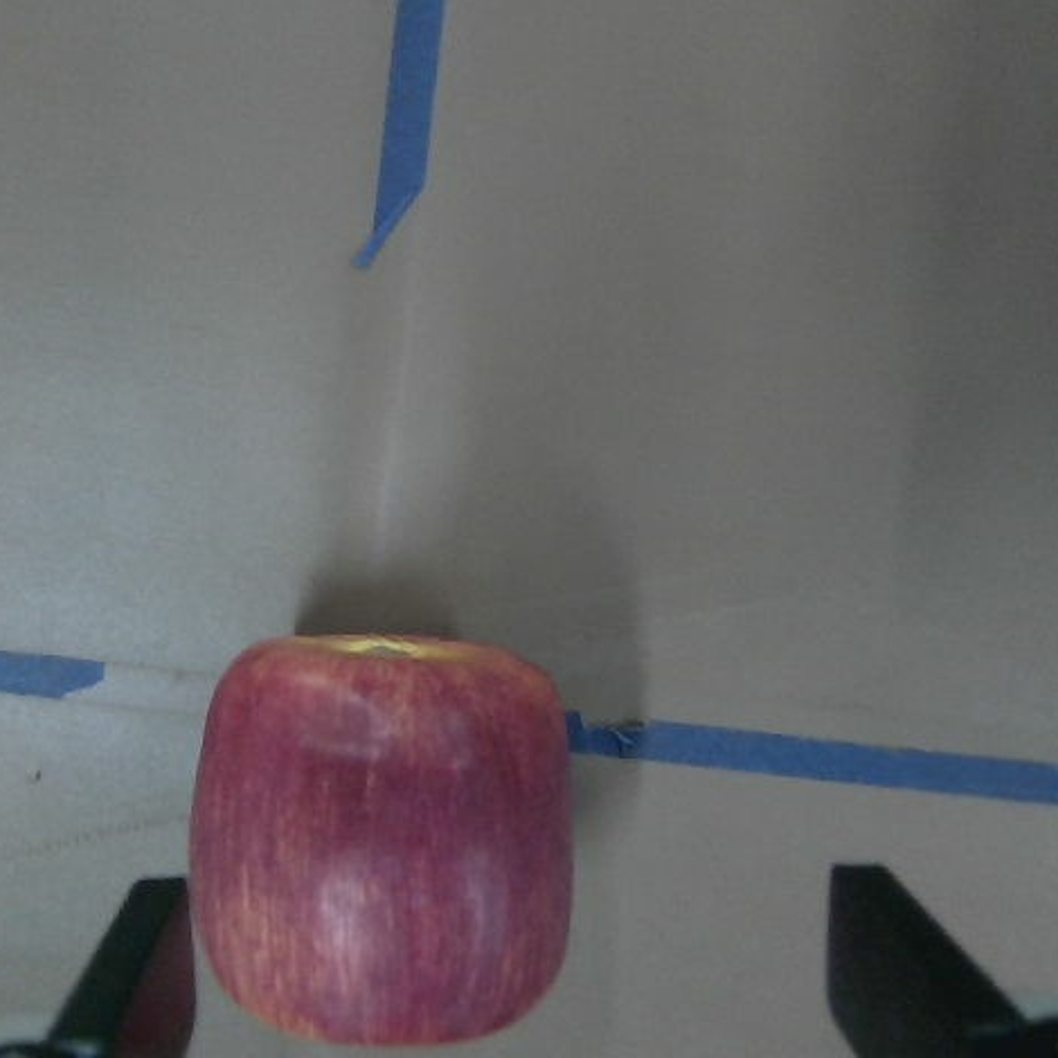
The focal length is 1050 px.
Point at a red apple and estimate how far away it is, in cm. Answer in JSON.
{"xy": [383, 804], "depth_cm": 17.6}
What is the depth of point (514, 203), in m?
0.226
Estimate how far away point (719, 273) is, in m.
0.227
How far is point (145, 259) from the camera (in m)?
0.228
